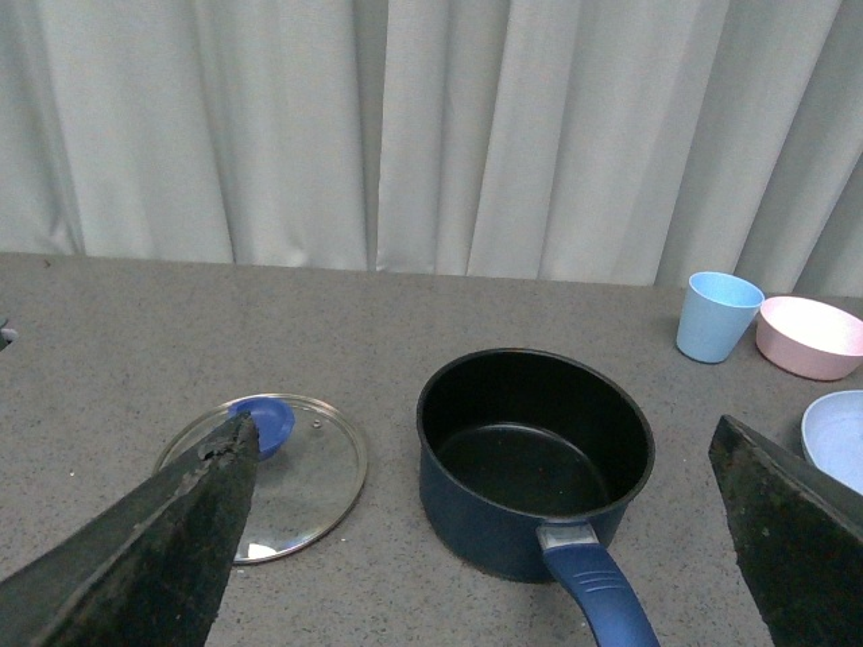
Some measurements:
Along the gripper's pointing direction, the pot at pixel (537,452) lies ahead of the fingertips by 27 cm.
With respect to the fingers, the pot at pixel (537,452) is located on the right.
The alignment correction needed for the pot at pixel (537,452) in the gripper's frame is 8 cm right and 25 cm down.
